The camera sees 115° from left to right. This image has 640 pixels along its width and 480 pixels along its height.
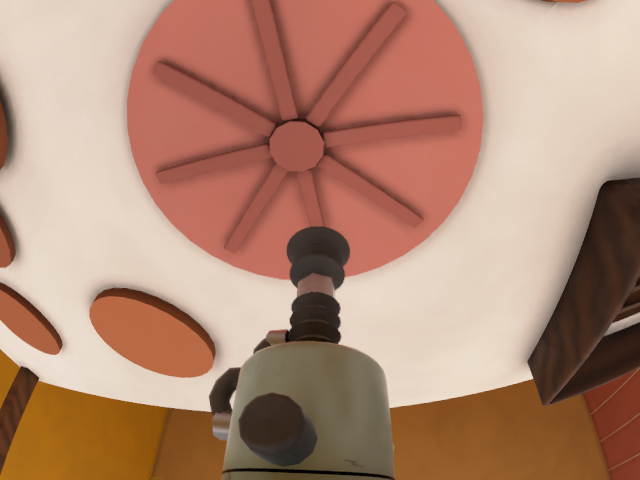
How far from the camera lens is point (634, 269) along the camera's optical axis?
0.152 m

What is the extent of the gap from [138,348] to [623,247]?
487mm

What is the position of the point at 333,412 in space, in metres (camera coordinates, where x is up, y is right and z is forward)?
(-0.034, 0.003, 0.056)

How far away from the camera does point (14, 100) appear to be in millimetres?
150

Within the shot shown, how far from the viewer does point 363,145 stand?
6.57 inches

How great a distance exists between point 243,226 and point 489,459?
2.425 metres

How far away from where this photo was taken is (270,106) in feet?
0.507

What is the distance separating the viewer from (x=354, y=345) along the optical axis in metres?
0.309

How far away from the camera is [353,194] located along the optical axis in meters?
0.186

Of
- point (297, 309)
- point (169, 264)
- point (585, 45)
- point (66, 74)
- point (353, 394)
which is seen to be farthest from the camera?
point (169, 264)

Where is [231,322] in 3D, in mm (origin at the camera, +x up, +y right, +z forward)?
(-79, -85, 292)

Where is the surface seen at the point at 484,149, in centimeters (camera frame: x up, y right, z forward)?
(5.7, 10.4, 17.8)

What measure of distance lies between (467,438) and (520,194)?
2346 millimetres

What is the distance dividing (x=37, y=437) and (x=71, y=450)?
0.946 ft

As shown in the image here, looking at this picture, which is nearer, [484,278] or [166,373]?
[484,278]

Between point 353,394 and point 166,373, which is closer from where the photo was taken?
point 353,394

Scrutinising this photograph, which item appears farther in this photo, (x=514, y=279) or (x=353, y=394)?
(x=514, y=279)

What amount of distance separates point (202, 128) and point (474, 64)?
0.158 m

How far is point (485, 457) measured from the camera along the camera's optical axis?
1645 mm

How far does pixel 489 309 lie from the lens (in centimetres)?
27.4

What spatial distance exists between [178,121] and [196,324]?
206 millimetres

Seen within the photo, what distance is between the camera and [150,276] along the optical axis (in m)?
0.258

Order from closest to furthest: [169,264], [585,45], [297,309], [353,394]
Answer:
[353,394]
[297,309]
[585,45]
[169,264]
